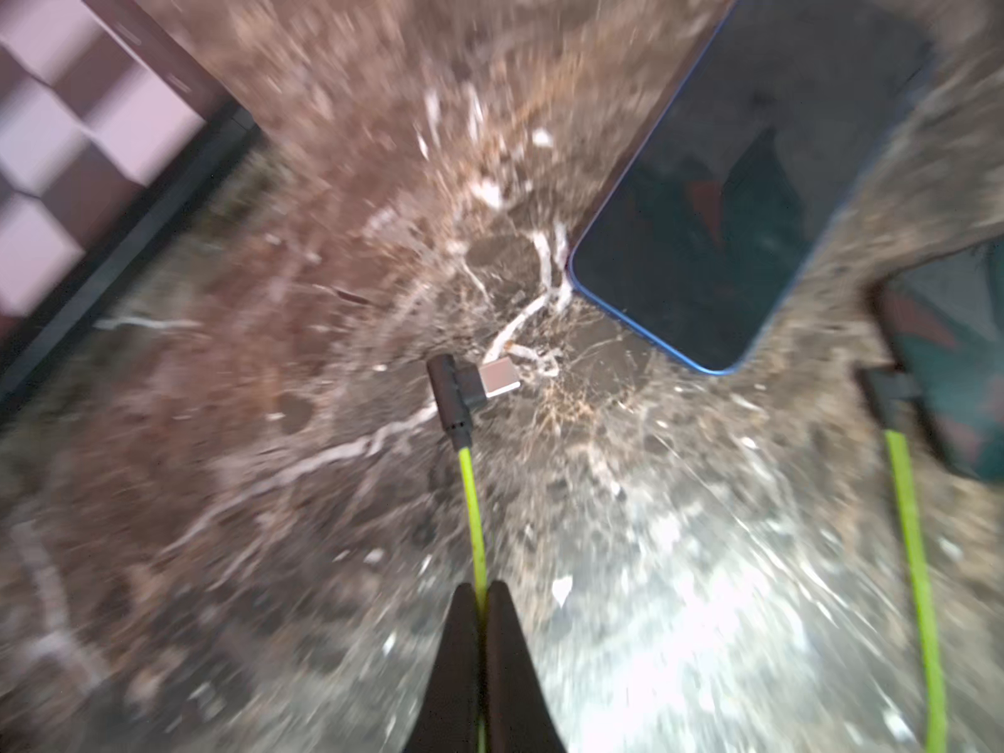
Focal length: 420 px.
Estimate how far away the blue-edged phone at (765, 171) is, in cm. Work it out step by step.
True size ~ 7.0 cm
Edge pixels: (668, 105), (831, 216)
Size in pixels = sqrt((831 - 668)**2 + (216 - 105)**2) = 197 px
Distance = focal length * true size / size in pixels = 420 * 7.0 / 197 = 14.9 cm
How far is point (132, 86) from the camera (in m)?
0.163
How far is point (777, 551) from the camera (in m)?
0.145
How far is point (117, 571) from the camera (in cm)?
16.8
